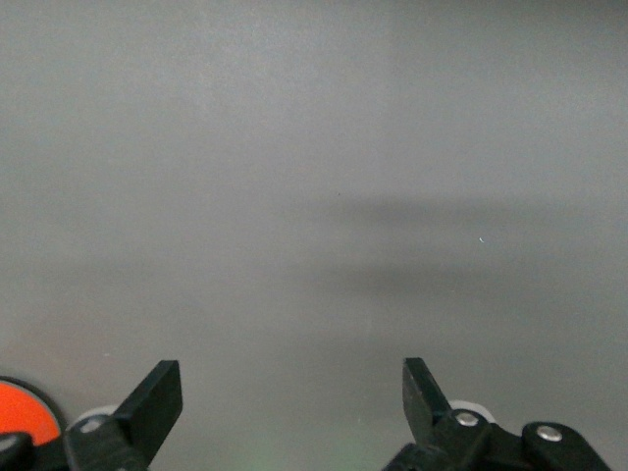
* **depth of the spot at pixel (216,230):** 49cm
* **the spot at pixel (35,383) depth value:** 57cm
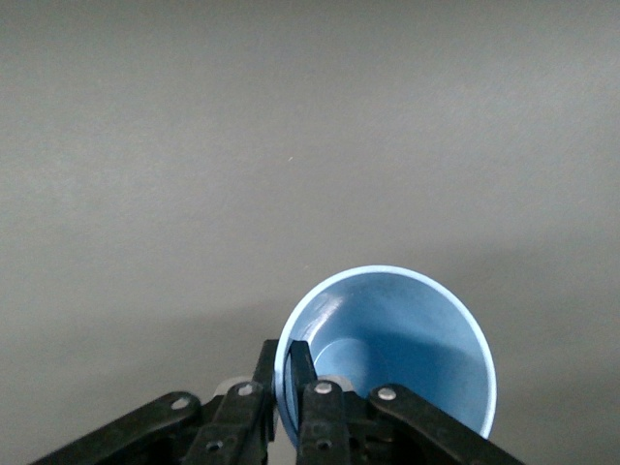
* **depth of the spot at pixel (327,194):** 30cm
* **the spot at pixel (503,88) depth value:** 29cm
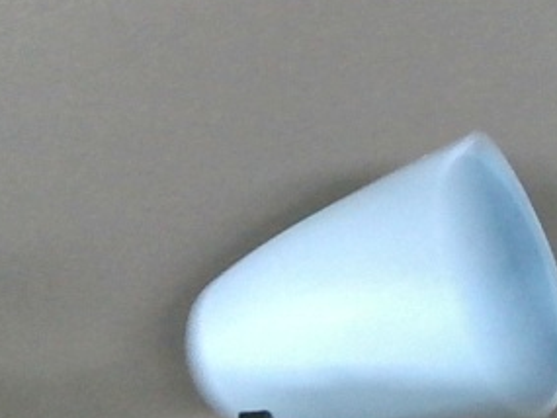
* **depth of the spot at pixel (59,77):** 27cm
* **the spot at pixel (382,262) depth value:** 24cm
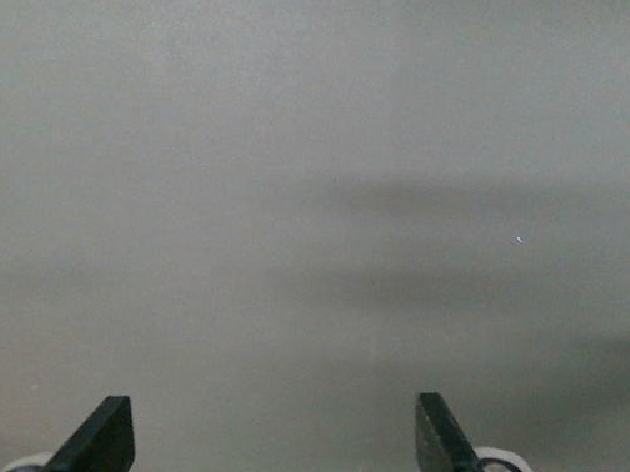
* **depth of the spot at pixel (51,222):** 48cm
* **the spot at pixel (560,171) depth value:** 46cm
